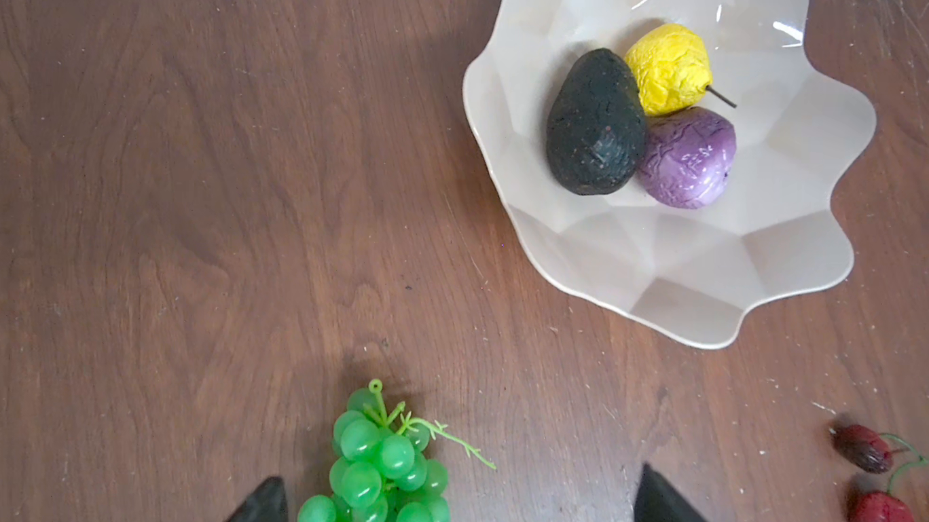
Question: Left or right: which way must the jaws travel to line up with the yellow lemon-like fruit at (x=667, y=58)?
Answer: Compared with the jaws, the yellow lemon-like fruit at (x=667, y=58) is off to the right.

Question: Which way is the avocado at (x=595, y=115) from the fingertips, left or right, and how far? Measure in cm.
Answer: For the fingers to line up with the avocado at (x=595, y=115), the hand should shift 7.8 cm right.

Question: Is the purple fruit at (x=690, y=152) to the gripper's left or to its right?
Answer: Horizontally, the purple fruit at (x=690, y=152) is offset from the gripper to the right.

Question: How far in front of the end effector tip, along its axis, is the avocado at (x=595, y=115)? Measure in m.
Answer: Depth-wise, along the approach, the avocado at (x=595, y=115) lies in front of the fingers by 0.200 m.

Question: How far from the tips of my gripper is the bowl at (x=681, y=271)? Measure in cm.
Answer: The distance from the fingertips to the bowl at (x=681, y=271) is 23.7 cm.

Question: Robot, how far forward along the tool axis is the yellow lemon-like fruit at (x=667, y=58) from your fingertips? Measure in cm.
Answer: Measured along the approach axis, the fingertips are short of the yellow lemon-like fruit at (x=667, y=58) by 23.8 cm.

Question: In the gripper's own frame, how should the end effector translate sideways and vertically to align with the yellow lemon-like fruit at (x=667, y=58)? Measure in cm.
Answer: The sideways and vertical offset from the gripper's axis to the yellow lemon-like fruit at (x=667, y=58) is 13.1 cm right and 5.1 cm up.

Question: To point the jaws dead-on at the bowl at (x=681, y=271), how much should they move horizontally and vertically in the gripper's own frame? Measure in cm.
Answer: To center the bowl at (x=681, y=271) on the tool axis, the gripper moves 13.9 cm right and 6.1 cm down.

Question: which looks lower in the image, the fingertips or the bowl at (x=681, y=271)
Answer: The fingertips are lower in the image.

